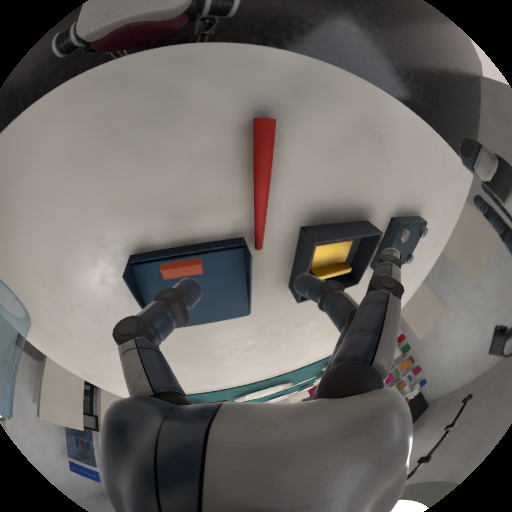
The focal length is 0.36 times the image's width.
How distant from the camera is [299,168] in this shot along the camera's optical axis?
0.19 meters

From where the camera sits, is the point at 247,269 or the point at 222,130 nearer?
the point at 222,130

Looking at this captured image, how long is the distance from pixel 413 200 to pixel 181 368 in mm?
726

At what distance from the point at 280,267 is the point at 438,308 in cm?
200.1

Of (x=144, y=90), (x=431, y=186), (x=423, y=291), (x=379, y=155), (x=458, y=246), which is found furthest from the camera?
(x=423, y=291)

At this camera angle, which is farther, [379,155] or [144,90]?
[379,155]

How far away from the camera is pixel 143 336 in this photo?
0.243ft

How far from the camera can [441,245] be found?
21.22 inches

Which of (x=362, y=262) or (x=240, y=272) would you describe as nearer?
(x=240, y=272)

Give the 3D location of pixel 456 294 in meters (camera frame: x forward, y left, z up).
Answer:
(2.325, -4.556, -0.875)

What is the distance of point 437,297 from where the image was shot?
3.734ft

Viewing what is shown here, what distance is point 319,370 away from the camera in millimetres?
1053

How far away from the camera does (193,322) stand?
23.4cm

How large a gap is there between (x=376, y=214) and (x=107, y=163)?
1.271 feet

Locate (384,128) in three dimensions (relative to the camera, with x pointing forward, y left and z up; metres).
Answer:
(0.172, -0.183, 0.181)

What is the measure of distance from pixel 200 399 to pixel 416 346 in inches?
228.75

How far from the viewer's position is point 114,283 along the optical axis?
20.5 cm

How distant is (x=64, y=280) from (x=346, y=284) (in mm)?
482

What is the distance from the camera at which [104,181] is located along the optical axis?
0.428 ft

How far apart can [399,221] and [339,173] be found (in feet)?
0.62

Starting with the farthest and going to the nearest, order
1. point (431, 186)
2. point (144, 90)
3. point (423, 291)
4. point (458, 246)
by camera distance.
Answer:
point (423, 291) > point (458, 246) > point (431, 186) > point (144, 90)

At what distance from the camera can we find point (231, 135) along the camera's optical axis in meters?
0.15

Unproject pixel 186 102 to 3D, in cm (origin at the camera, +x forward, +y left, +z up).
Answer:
(11.5, 6.2, 13.6)
